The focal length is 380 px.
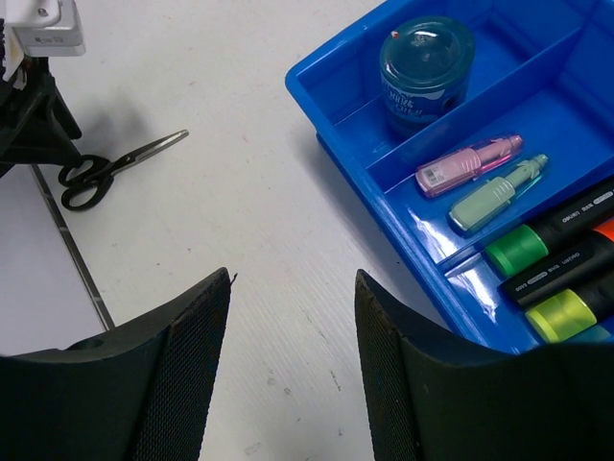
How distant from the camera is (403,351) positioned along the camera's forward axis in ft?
0.247

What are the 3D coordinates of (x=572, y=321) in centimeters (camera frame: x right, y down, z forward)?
(17.2, 5.5, 24.1)

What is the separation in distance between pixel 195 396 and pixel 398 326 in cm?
5.9

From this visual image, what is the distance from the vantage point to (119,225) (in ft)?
1.259

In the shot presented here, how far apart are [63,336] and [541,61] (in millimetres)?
470

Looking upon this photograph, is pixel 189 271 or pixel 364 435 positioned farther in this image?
pixel 189 271

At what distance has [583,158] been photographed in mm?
277

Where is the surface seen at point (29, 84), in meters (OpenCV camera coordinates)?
(-0.225, -0.122, 0.301)

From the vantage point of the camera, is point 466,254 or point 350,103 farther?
point 350,103

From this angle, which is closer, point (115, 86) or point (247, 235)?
point (247, 235)

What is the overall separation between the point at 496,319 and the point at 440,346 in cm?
22.2

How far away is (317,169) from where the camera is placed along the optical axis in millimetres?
339

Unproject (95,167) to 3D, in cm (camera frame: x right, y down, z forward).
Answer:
(-23.1, -7.5, 40.5)

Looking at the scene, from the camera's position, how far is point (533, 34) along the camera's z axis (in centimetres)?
28.6

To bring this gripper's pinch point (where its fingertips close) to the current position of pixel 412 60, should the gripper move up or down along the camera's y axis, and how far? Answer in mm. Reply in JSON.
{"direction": "up", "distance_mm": 138}

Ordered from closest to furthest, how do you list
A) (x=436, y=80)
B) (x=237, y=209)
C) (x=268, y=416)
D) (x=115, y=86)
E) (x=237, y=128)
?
(x=436, y=80) → (x=268, y=416) → (x=237, y=209) → (x=237, y=128) → (x=115, y=86)

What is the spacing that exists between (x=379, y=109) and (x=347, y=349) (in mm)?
207

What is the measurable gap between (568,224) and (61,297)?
44.9 centimetres

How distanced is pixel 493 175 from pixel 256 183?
0.663 ft

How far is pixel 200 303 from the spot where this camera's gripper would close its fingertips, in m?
0.048

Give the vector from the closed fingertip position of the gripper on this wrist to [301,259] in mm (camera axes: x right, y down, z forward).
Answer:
(2, 3, 171)

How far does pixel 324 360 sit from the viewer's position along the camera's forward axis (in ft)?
0.964

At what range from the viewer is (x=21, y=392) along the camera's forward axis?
45 mm

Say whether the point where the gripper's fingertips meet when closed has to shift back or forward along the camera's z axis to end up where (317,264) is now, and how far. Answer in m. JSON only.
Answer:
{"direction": "forward", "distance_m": 0.166}

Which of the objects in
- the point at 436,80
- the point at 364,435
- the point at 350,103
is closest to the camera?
the point at 436,80

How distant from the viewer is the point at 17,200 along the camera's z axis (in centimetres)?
42.9

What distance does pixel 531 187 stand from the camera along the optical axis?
11.09 inches
